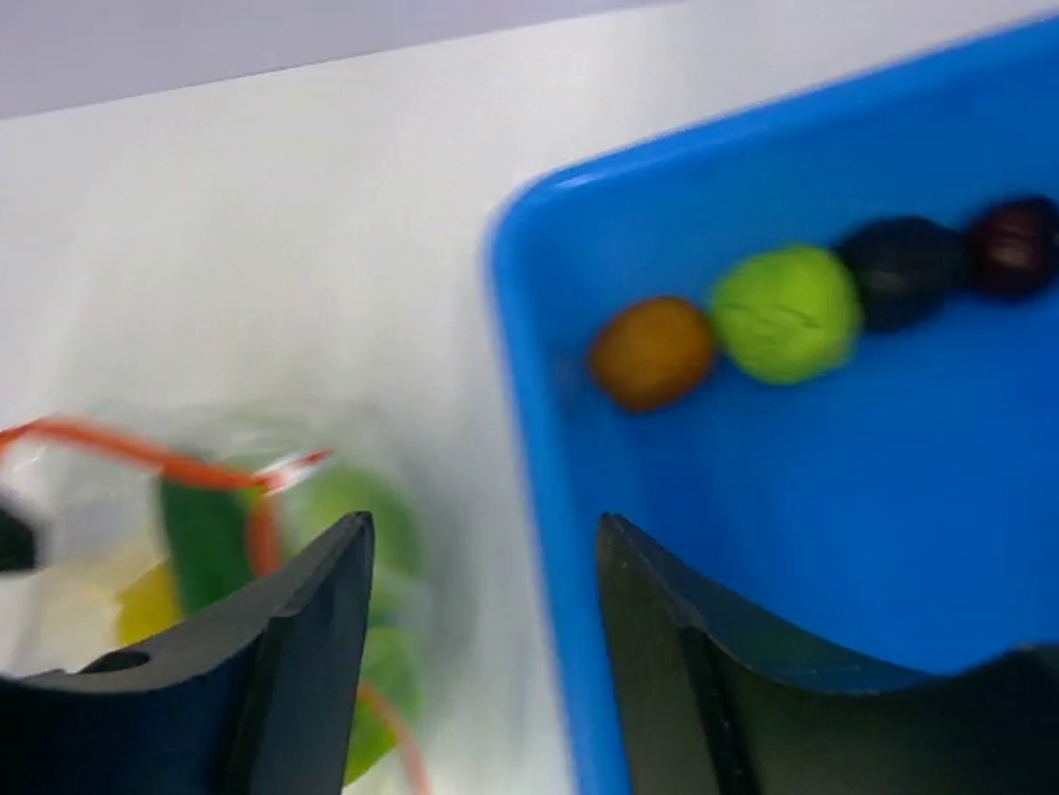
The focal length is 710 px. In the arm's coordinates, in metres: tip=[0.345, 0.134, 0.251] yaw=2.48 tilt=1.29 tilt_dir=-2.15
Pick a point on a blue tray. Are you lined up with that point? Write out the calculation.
Blue tray: pixel (876, 499)
Going straight down, the gripper lands at: (582, 614)
Error right in the image ≈ 0.131 m
Error up in the image ≈ 0.068 m
Image right, in the arm's axes = (cos(yaw), sin(yaw)) = (cos(2.48), sin(2.48)) = (-0.789, 0.614)
Image up, in the arm's axes = (-sin(yaw), cos(yaw)) = (-0.614, -0.789)
Move = error right × image right + error up × image up = 0.131 × (-0.789, 0.614) + 0.068 × (-0.614, -0.789) = (-0.145, 0.027) m
Target = tip + move = (0.345, 0.134) + (-0.145, 0.027) = (0.200, 0.161) m
Length of the move = √((-0.145)² + 0.027²) = 0.147 m
Lined up (within 0.02 m)? 0.147 ≥ 0.02, so no
